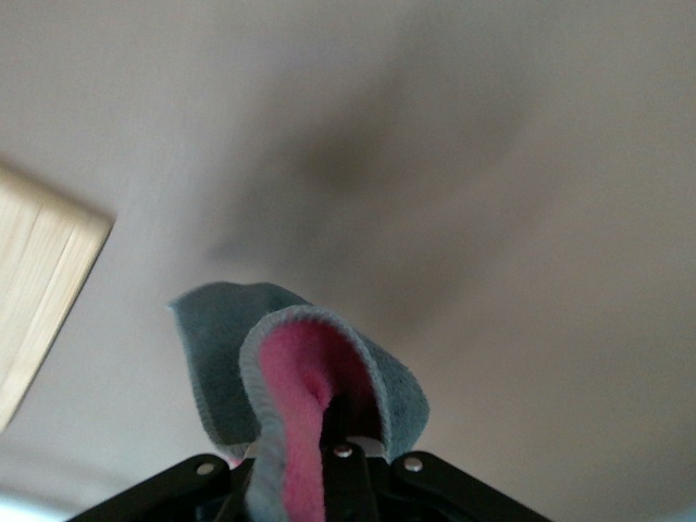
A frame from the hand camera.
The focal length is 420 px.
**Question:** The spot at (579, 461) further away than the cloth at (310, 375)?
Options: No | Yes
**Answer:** Yes

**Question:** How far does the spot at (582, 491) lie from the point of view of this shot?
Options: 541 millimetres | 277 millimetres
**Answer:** 541 millimetres

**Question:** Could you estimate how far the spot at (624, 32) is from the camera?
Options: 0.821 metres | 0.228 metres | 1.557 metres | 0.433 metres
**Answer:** 0.228 metres

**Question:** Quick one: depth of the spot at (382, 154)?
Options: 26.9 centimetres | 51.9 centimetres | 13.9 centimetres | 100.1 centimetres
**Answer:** 26.9 centimetres

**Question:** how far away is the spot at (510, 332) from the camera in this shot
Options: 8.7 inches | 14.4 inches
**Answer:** 14.4 inches

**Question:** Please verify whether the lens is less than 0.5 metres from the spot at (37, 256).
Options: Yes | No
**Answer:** Yes

